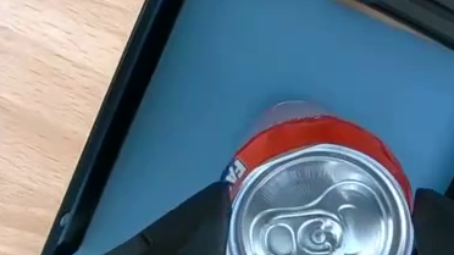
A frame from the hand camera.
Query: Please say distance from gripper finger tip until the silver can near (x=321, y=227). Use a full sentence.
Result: Distance from the claw tips to the silver can near (x=321, y=227) is estimated at 0.6 centimetres.
